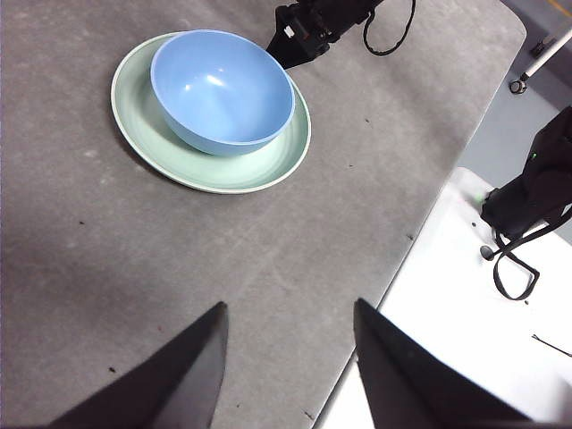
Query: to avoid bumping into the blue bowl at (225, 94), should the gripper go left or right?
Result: right
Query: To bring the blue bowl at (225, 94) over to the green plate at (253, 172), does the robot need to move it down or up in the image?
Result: down
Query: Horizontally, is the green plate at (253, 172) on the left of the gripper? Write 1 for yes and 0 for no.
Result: 1
